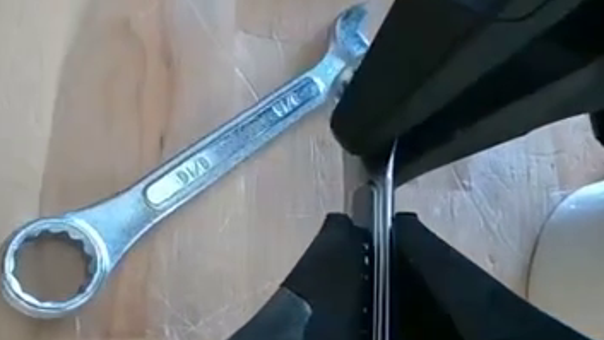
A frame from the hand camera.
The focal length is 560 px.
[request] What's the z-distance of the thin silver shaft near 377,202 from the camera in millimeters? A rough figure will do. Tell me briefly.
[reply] 100 millimetres, roughly.
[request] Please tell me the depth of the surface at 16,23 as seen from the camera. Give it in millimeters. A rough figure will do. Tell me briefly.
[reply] Maybe 140 millimetres.
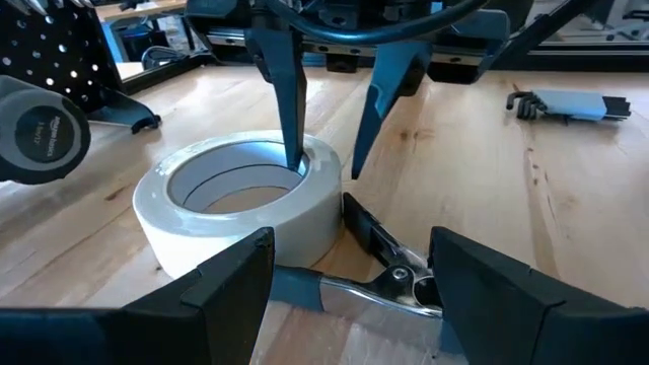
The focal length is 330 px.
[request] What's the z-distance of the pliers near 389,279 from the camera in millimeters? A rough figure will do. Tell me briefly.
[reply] 136 millimetres, roughly.
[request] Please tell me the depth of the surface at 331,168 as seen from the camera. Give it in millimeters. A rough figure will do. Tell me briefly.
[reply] Maybe 186 millimetres.
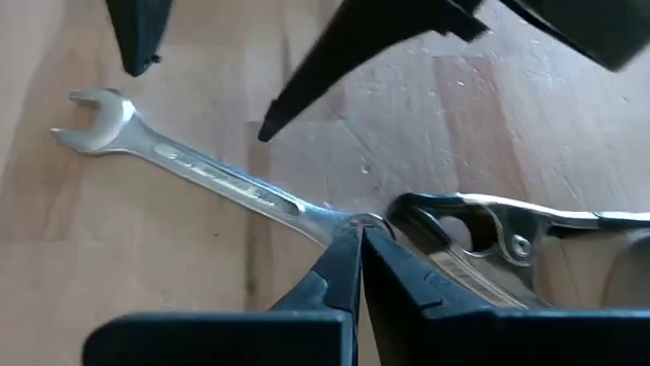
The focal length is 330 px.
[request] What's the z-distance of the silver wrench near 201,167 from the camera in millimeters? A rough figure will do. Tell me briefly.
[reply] 133 millimetres, roughly.
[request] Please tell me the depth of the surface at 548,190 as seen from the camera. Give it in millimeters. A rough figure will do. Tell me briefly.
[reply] Maybe 140 millimetres.
